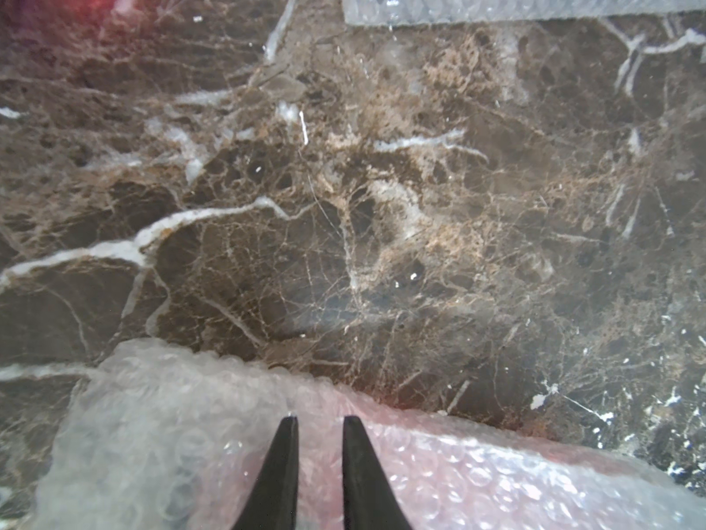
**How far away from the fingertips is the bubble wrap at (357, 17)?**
6.0 in away.

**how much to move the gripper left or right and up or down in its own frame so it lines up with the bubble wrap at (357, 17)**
It's 0.6 in right and 4.7 in up in the gripper's frame.

